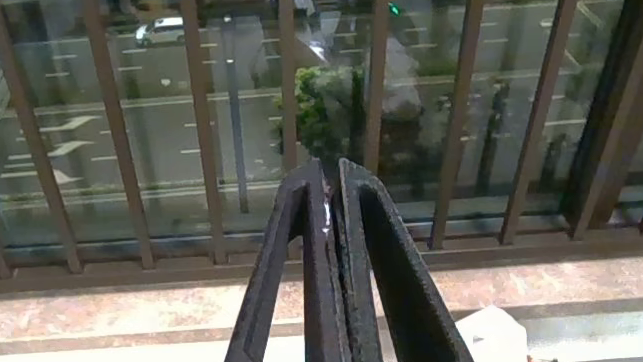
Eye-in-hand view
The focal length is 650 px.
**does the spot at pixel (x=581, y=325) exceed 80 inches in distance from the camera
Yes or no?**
no

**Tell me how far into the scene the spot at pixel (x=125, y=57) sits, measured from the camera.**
35.2 inches

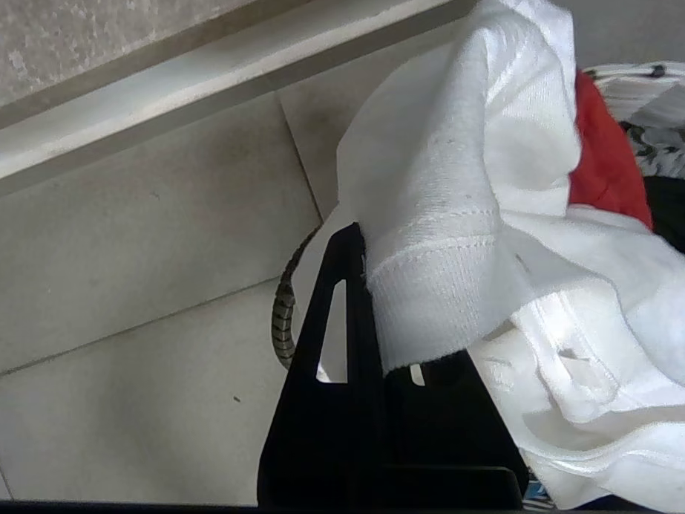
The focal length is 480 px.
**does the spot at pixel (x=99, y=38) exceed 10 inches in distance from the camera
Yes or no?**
yes

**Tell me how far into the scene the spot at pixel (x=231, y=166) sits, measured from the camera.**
26.3 inches

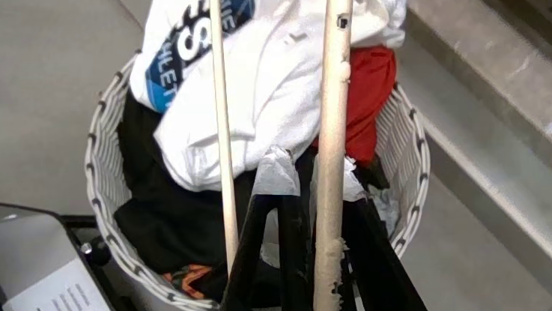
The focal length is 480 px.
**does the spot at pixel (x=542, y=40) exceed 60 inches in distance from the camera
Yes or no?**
no

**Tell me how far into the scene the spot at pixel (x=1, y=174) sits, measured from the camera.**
33.2 inches

